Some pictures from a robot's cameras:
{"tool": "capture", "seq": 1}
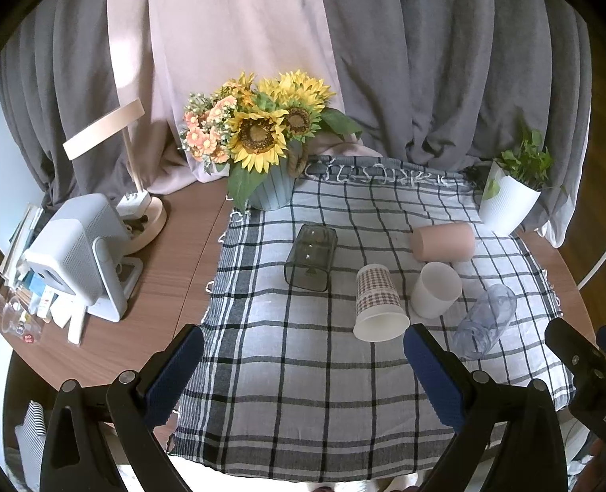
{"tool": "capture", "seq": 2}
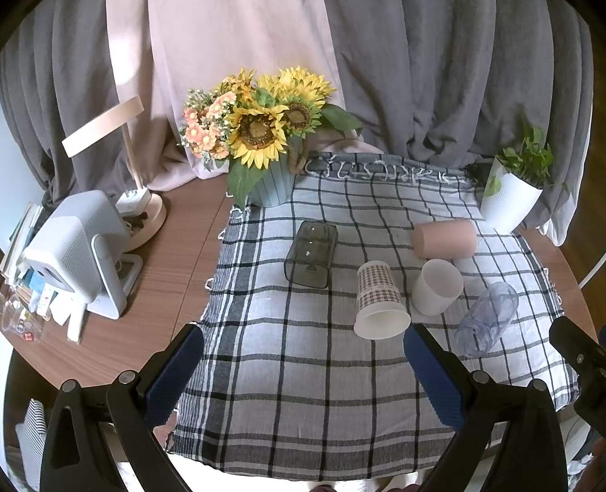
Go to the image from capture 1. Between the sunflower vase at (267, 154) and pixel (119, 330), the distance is 39 cm.
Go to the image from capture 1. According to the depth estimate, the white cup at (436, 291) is 30 cm from the camera.
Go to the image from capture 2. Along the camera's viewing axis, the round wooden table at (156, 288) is 38 cm out.
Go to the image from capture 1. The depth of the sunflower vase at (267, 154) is 34 cm.
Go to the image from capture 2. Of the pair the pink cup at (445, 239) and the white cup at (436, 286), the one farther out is the pink cup.
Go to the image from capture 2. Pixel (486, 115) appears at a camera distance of 44 cm.
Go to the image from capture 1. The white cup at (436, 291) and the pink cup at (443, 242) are 12 cm apart.
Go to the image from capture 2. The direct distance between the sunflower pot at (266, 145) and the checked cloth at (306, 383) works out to 33 cm.
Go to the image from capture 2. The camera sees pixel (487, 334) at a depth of 28 cm.
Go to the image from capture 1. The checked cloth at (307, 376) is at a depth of 29 cm.
